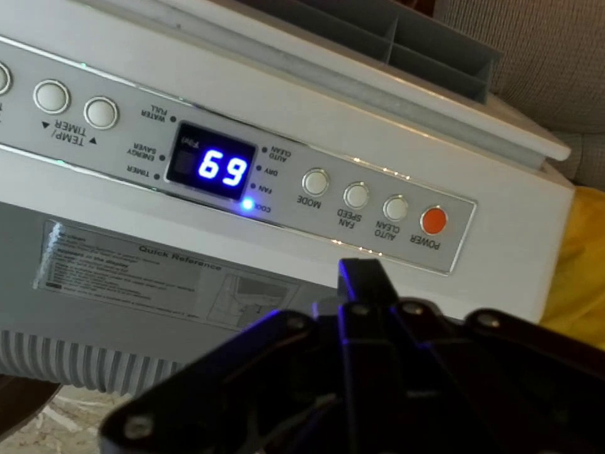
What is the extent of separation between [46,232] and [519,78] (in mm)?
594

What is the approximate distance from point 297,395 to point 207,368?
0.033 meters

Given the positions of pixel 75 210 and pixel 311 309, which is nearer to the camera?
pixel 75 210

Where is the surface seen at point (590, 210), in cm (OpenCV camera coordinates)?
(27.7, -1.6, 46.1)

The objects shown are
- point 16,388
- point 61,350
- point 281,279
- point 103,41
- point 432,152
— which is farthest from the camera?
point 16,388

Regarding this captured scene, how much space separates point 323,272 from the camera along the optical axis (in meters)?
0.271

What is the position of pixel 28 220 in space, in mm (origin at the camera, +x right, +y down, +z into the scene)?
(-153, -4, 250)

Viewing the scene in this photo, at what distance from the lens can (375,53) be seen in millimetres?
308

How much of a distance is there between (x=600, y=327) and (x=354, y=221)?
296 mm

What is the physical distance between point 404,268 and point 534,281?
9.4cm

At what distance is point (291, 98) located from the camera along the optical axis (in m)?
0.242

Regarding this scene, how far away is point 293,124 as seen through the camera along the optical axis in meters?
0.246

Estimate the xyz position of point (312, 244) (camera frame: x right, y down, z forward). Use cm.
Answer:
(0.5, 1.0, 26.5)

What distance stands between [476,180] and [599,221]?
246mm

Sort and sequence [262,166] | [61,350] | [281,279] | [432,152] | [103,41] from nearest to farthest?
[103,41], [262,166], [432,152], [281,279], [61,350]

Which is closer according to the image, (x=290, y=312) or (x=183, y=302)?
(x=290, y=312)

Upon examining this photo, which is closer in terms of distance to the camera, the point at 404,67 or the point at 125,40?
the point at 125,40

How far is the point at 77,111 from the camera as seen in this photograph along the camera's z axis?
0.218 m

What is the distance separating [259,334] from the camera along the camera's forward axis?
4.51 inches

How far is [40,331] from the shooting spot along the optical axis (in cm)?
30.9

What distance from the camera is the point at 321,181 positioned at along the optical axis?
257 mm

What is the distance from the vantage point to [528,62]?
1.991ft

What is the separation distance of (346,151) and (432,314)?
0.145 m
